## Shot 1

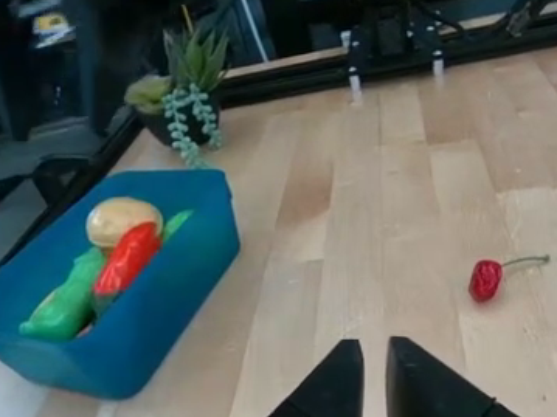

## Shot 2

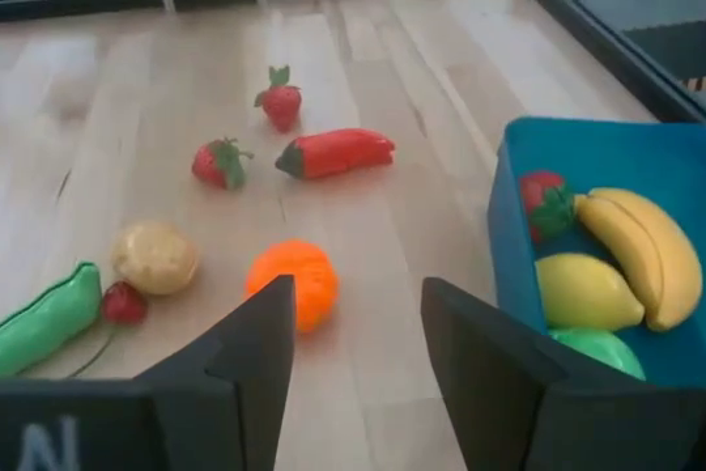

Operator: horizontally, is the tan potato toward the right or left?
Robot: left
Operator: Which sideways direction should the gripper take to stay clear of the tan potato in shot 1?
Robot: right
